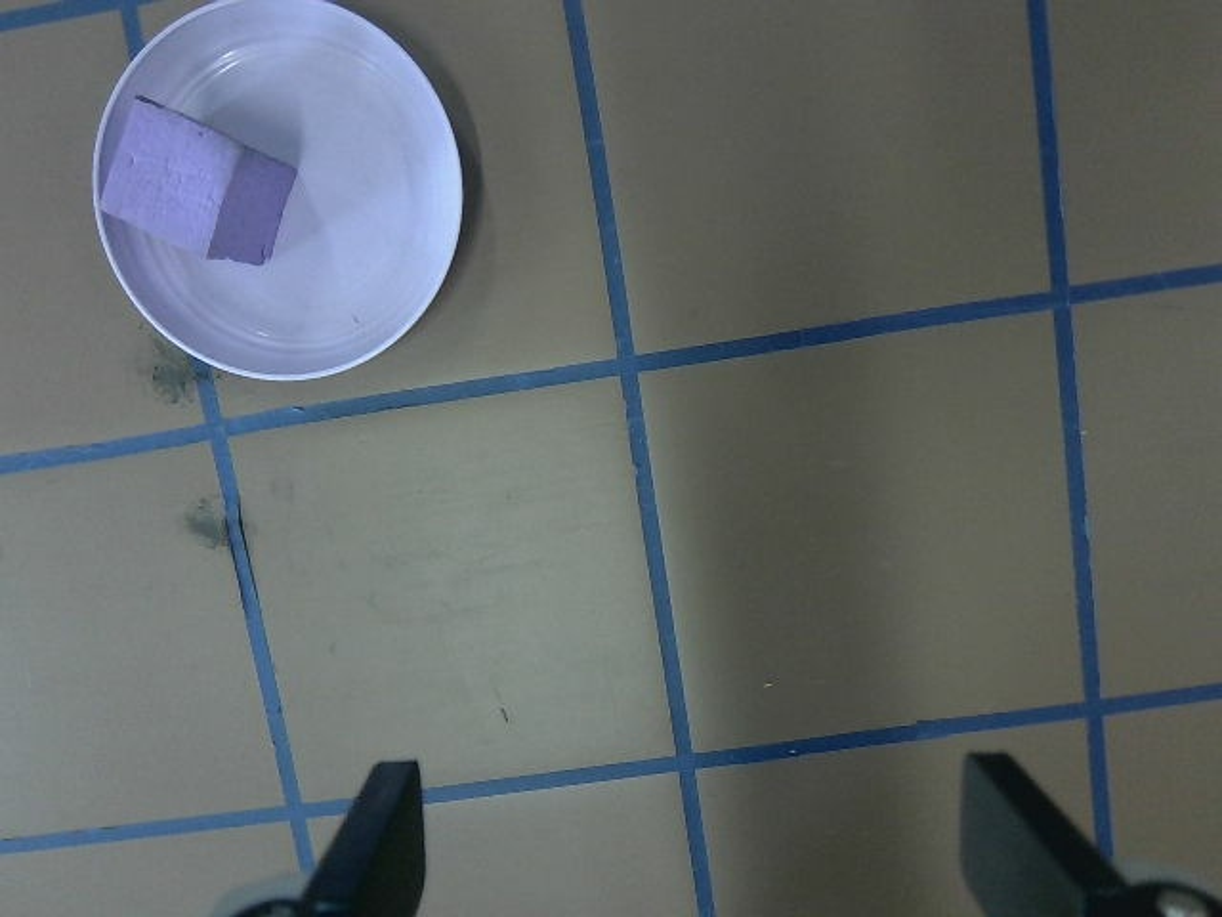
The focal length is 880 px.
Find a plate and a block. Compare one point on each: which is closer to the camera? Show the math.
Plate: at (302, 81), depth ≈ 47.8 cm
Block: at (184, 182), depth ≈ 42.8 cm
Depths: 42.8 < 47.8
Answer: block
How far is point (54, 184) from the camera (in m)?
0.49
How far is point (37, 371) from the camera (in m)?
0.51
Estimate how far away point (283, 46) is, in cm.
47.3
